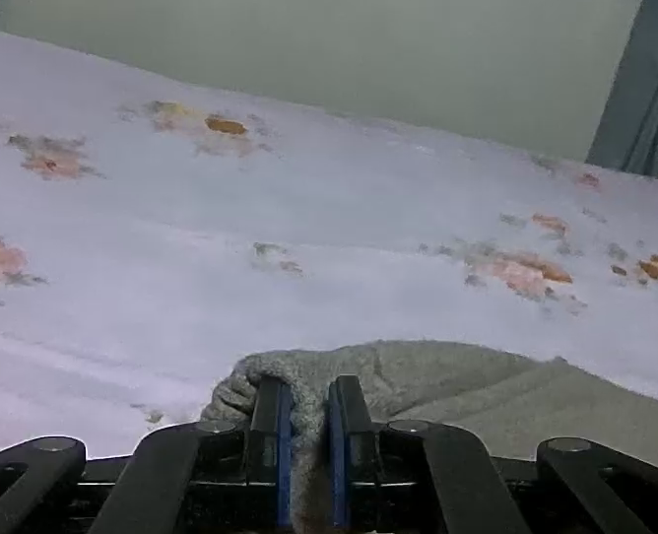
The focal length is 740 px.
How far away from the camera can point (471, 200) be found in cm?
89.9

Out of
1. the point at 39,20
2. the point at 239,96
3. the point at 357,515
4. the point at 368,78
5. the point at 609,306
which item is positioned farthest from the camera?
the point at 368,78

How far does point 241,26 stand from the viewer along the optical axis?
1.531m

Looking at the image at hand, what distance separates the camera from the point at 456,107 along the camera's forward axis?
1.714 meters

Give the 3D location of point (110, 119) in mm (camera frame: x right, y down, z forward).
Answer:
(-263, -175, 850)

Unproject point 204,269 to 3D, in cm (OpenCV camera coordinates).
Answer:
(-9.6, 0.2, 56.6)

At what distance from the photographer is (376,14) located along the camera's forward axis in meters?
1.586

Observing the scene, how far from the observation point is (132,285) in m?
0.511

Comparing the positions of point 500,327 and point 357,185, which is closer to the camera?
point 500,327

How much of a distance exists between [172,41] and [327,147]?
708 millimetres

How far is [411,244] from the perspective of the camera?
71.7 centimetres

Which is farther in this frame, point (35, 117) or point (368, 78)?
point (368, 78)

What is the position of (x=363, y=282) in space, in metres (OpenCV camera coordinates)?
(0.029, 0.013, 0.616)

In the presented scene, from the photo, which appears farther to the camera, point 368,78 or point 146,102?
point 368,78

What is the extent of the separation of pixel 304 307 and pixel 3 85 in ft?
1.777

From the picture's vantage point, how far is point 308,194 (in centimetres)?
78.6

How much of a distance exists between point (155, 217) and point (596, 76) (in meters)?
1.486

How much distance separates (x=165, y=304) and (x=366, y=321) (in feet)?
0.494

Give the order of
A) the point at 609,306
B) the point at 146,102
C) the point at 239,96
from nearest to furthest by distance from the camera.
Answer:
the point at 609,306
the point at 146,102
the point at 239,96

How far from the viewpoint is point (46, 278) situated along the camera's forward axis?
0.485m

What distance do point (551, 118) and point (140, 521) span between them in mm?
1851

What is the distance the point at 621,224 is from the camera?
98.6cm

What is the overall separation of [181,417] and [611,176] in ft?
3.573
